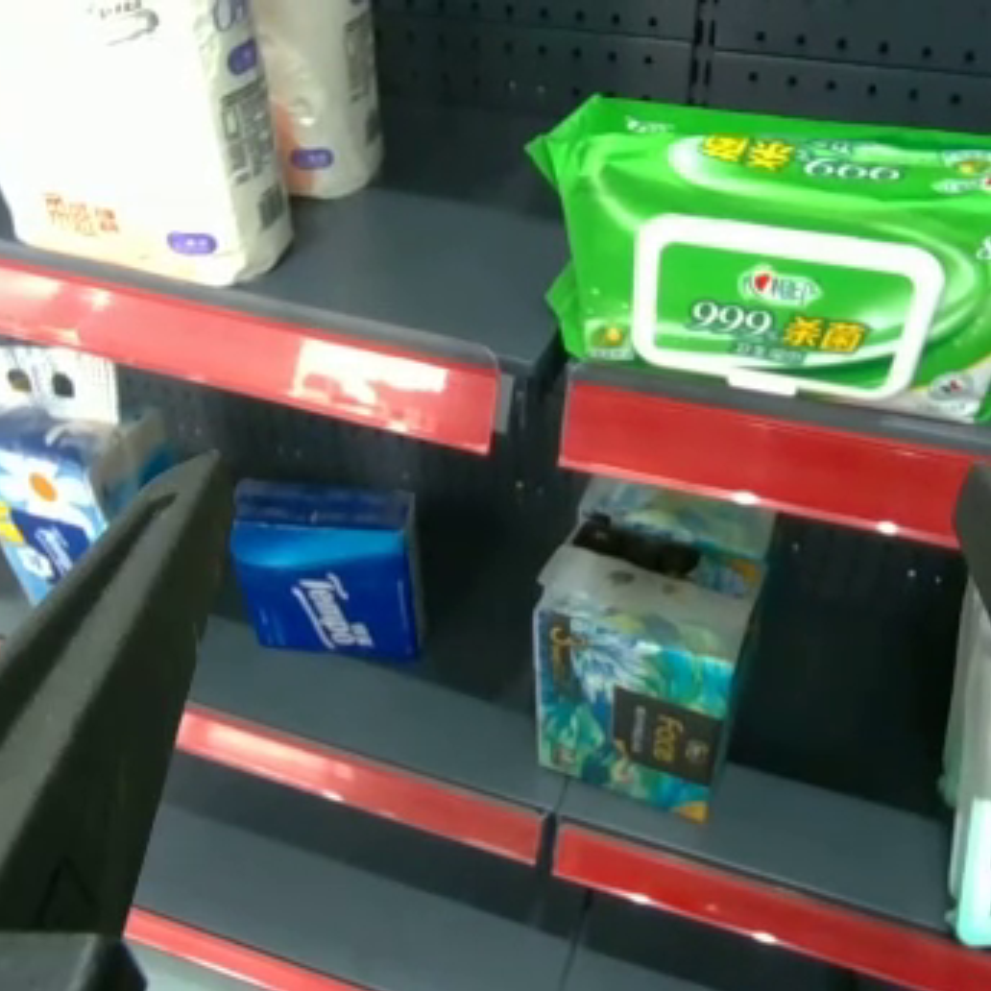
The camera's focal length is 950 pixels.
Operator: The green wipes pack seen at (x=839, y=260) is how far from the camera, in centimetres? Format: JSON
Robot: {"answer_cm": 35.1}
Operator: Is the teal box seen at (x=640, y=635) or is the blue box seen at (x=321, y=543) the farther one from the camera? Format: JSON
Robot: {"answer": "blue box"}
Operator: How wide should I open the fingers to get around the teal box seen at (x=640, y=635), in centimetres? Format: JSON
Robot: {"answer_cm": 13.2}
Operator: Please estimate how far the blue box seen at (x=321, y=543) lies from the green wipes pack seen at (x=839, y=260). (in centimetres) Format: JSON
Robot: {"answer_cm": 48.0}
